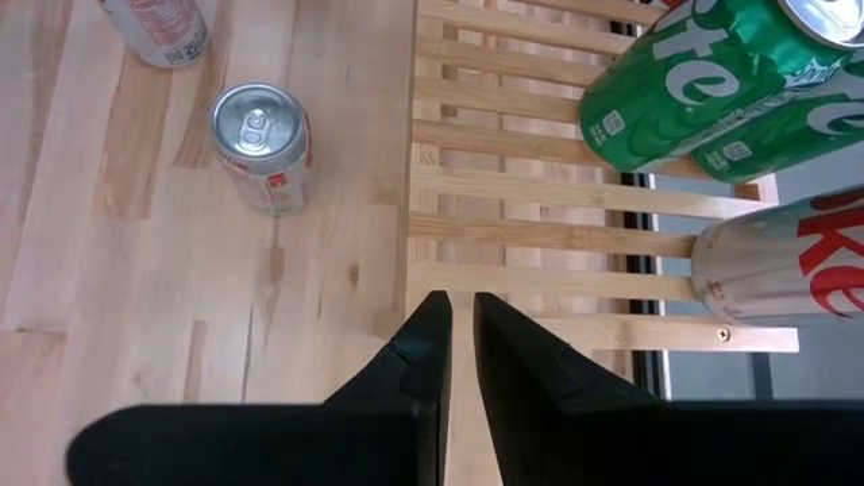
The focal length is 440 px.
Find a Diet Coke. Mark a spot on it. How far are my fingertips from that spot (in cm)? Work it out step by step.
Where the fingertips would meet: pixel (471, 314), depth ≈ 10.9 cm
Diet Coke: pixel (783, 272), depth ≈ 20.6 cm
Ahead = object depth − fingertip depth = 20.6 − 10.9 = 9.7 cm
Right of the fingertips ≈ 15.8 cm
Down from the fingertips ≈ -0.3 cm
Distance = √(ahead² + right² + down²) = √(9.7² + 15.8² + (-0.3)²) = 18.5 cm
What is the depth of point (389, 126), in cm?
42.2
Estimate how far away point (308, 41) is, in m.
0.421
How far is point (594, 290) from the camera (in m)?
0.250
